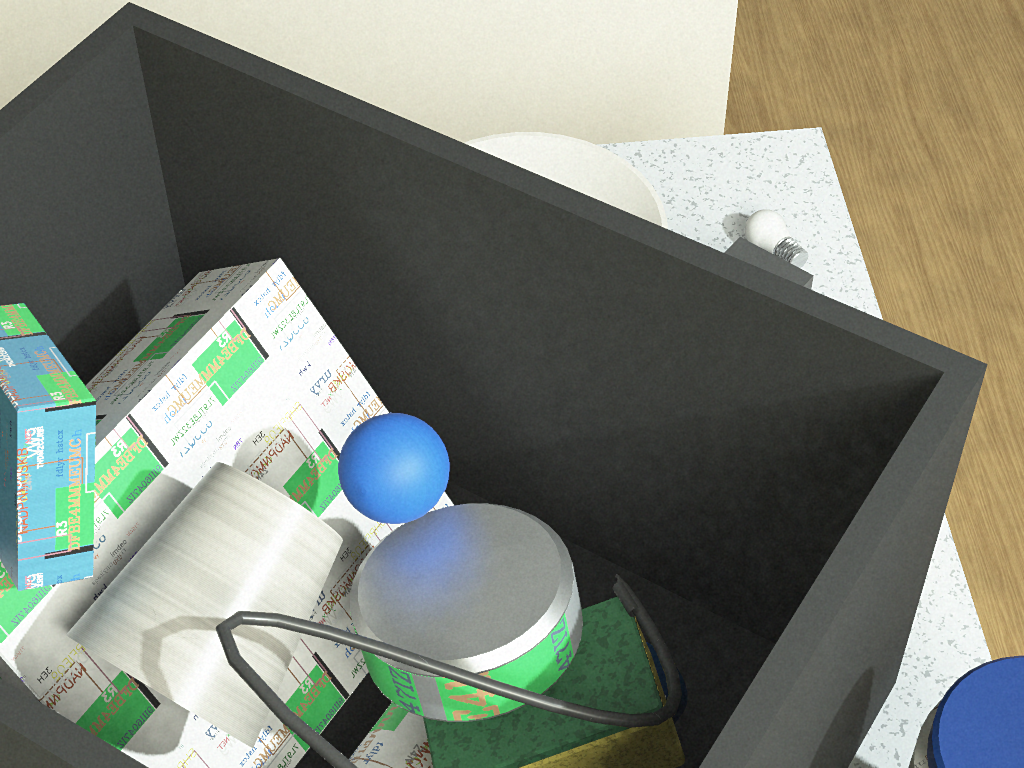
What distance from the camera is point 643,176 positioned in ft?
3.370

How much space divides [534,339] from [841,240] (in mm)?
292

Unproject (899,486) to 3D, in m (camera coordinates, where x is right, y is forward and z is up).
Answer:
(0.133, 0.643, -0.035)

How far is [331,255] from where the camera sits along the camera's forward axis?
84.1 centimetres

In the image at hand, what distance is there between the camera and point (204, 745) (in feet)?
2.453

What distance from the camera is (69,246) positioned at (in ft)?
2.729

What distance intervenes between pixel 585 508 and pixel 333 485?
130mm

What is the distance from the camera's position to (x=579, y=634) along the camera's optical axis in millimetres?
703

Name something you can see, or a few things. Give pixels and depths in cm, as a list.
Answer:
- cup (204, 586): 66.5 cm

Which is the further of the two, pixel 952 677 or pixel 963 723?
pixel 952 677

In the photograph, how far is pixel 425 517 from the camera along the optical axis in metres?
0.723

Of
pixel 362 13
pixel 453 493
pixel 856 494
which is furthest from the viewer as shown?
pixel 362 13

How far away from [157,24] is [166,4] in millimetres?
508

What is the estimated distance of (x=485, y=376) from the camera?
839 mm

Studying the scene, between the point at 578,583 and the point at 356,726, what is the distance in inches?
4.95

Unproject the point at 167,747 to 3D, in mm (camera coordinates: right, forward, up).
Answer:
(-136, 736, -143)

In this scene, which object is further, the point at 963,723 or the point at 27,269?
the point at 27,269

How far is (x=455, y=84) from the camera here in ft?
4.519
